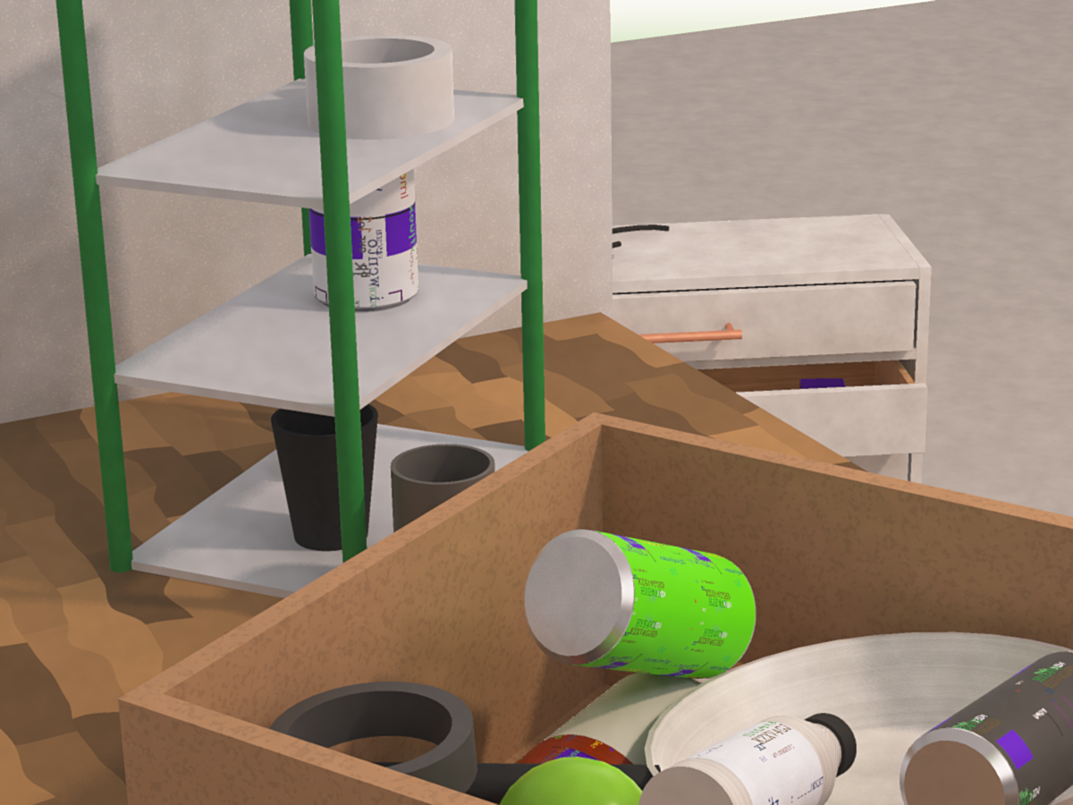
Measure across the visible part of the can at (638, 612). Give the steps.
True span ≈ 6.5 cm
Edges: (630, 671), (648, 541)
Span in the image = √((648 − 630)² + (671 − 541)²) = 131 px
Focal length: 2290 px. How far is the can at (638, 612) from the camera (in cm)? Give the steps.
Depth = focal length × true span / span in the image = 2290 × 6.5 / 131 = 113.6 cm
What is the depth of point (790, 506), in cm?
125.4
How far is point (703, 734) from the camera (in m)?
1.161
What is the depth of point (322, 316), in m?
1.586
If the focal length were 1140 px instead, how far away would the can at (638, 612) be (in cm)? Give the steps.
Depth = focal length × true span / span in the image = 1140 × 6.5 / 131 = 56.6 cm
